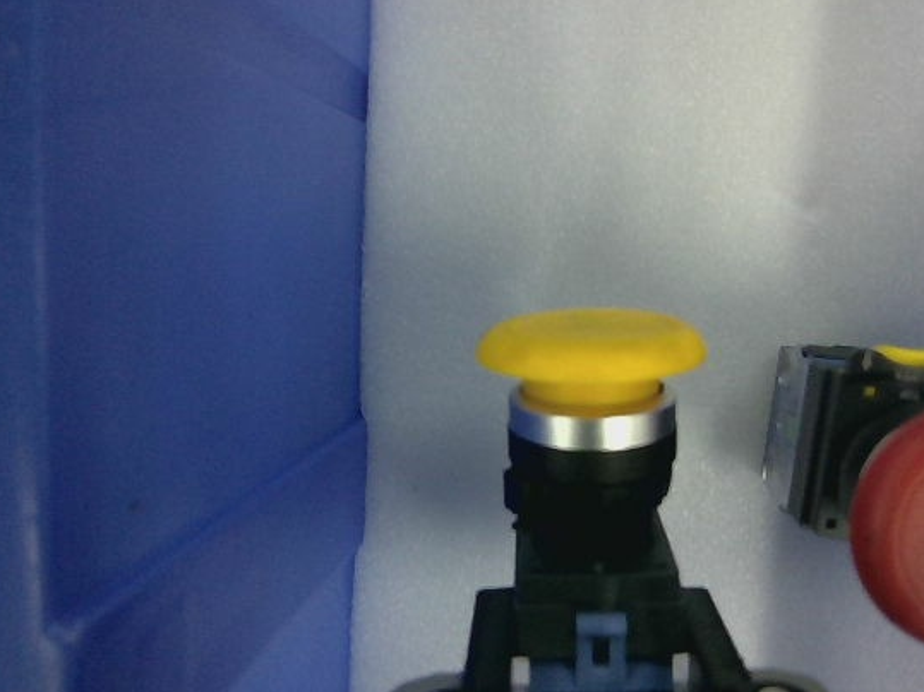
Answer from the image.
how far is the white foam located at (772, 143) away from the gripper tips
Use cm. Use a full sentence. Distance from the claw tips to the white foam located at (772, 143) is estimated at 11.6 centimeters.
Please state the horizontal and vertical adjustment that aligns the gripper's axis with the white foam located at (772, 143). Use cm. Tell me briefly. Move 4.3 centimeters to the right and 10.2 centimeters up.
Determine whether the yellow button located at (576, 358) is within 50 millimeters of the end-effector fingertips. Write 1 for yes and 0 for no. 0
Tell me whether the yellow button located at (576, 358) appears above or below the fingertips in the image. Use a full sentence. The yellow button located at (576, 358) appears above the fingertips in the image.
